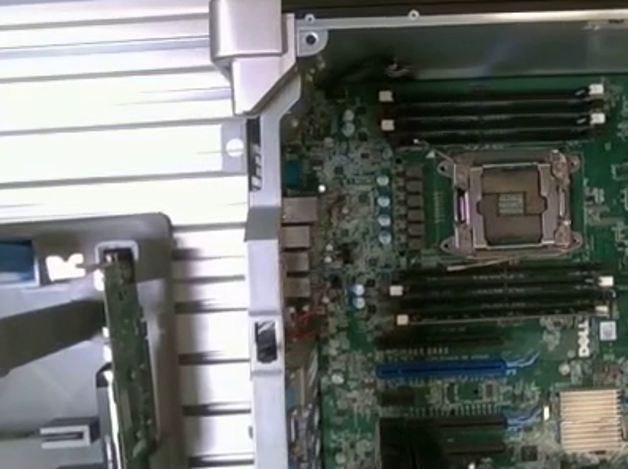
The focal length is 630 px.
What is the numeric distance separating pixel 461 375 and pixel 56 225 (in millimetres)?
317

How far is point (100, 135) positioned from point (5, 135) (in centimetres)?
7.2

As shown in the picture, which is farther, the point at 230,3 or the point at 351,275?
the point at 351,275

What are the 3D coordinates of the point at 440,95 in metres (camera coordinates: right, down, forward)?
(0.090, -0.099, 0.440)

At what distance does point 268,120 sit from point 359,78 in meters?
0.135

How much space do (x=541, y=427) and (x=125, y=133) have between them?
0.376 metres

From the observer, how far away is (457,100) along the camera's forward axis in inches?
17.29

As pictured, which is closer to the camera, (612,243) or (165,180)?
(612,243)

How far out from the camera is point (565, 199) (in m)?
0.432

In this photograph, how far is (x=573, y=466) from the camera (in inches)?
17.17

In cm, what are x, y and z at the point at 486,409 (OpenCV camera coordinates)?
(12.5, 12.7, 44.1)

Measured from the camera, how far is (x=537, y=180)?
0.435 m

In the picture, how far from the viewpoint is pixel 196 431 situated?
0.477m

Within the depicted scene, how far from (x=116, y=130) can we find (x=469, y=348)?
0.307 meters

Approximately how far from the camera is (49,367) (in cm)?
47.8

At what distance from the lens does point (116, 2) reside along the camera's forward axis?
19.00 inches

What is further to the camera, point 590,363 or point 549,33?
point 590,363

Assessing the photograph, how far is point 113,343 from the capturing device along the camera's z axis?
399mm

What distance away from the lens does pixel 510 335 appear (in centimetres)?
43.9

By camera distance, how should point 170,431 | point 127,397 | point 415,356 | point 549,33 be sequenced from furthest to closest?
point 170,431
point 415,356
point 127,397
point 549,33

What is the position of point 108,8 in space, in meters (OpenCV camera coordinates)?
(-0.154, -0.170, 0.483)

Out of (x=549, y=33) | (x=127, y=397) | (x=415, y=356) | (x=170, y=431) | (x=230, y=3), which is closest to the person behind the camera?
(x=230, y=3)

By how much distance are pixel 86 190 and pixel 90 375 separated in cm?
13.9
